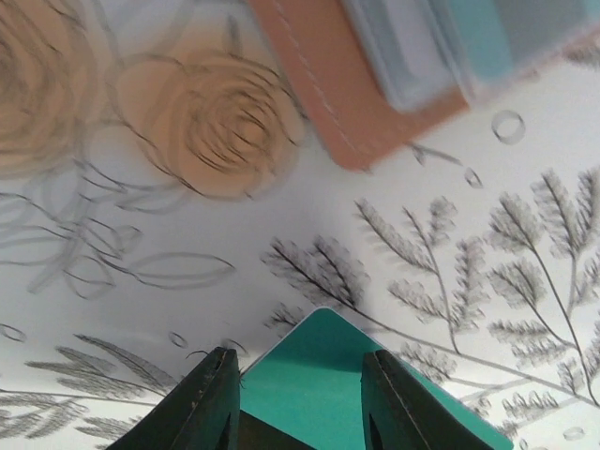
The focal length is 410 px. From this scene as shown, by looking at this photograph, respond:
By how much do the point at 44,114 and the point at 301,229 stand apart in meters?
0.05

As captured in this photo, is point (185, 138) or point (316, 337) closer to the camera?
point (185, 138)

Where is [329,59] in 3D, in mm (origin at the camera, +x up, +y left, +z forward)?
(27, -5, 65)

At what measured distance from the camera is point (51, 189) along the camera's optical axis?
0.240 feet

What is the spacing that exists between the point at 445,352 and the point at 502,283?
23mm

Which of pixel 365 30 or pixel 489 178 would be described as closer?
pixel 365 30

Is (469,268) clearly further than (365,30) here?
Yes

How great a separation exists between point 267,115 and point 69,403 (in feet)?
0.27

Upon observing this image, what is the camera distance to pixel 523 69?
0.07 meters

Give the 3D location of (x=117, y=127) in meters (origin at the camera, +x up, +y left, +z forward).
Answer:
(0.017, 0.032, 0.070)

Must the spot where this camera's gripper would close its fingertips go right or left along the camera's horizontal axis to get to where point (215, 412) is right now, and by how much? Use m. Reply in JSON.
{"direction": "left", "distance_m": 0.017}

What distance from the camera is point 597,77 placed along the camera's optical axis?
78 mm

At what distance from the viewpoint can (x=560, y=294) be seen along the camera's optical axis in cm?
10.1

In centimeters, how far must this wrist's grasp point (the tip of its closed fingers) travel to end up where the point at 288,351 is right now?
0.6

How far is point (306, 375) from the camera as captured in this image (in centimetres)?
9.8

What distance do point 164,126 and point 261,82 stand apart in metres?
0.02

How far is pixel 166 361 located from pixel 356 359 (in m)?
0.04

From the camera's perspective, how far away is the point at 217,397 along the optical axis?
7.6cm

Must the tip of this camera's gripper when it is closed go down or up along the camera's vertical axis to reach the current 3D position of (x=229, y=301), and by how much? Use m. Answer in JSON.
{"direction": "up", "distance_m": 0.018}

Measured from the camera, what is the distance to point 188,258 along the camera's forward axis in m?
0.08

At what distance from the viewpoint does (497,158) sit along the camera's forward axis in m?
0.08

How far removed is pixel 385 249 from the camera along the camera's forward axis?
0.09 metres

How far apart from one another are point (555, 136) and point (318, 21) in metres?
0.06

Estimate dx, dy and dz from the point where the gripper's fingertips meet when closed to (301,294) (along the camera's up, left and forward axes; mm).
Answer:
(19, 0, -5)

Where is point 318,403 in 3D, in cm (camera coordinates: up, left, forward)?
(-4.5, -0.5, 10.2)
